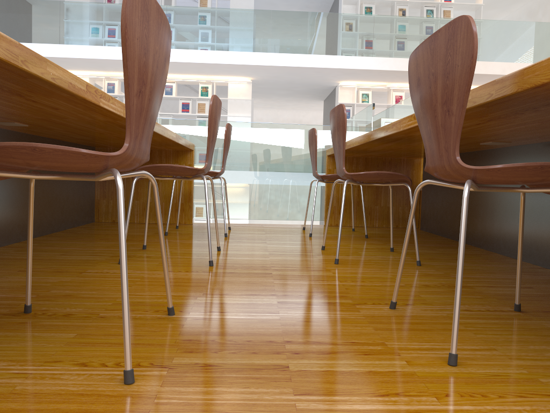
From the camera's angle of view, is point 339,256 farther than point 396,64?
No

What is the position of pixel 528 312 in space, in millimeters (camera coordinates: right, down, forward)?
(716, 300, 1346)

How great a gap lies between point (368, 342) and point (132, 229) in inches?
93.4

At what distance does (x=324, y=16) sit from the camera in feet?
27.5

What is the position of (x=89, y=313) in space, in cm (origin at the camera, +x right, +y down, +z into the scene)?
(-47, 27, 121)

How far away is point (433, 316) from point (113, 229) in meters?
2.37

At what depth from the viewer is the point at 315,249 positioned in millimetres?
2479

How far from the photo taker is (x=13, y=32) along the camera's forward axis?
8181mm

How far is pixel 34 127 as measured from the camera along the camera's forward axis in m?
2.15

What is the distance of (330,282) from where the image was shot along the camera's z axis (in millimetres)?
1680

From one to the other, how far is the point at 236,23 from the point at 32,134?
6493 mm

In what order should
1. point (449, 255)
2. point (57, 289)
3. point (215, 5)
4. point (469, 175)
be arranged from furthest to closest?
point (215, 5), point (449, 255), point (57, 289), point (469, 175)

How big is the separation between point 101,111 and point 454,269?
4.96 ft

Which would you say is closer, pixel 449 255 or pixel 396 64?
pixel 449 255

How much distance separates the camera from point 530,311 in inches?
53.5

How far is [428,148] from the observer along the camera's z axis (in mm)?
1186

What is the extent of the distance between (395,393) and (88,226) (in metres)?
2.89

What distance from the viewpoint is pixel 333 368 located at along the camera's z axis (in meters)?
0.91

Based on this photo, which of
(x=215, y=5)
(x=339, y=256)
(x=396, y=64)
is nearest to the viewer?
(x=339, y=256)

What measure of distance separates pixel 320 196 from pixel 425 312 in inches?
100

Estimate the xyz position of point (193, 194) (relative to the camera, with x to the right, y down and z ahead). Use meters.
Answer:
(-0.62, -0.09, 3.63)

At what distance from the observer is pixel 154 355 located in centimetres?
94

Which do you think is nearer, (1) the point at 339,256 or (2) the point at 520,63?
(1) the point at 339,256
